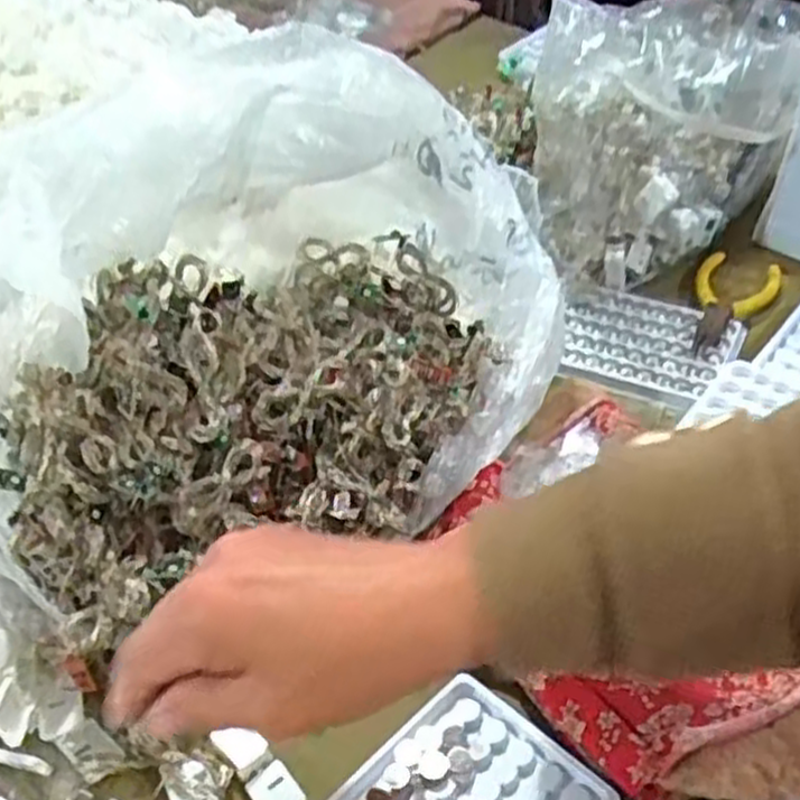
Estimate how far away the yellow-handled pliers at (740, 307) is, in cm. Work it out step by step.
Edges: (713, 252), (712, 345)
Actual size across the view: about 6.3 cm
Apparent size = sqrt((713 - 712)^2 + (345 - 252)^2) = 93 px
Focal length: about 890 px
Distance from the camera = focal length * actual size / apparent size = 890 * 6.3 / 93 = 60.3 cm
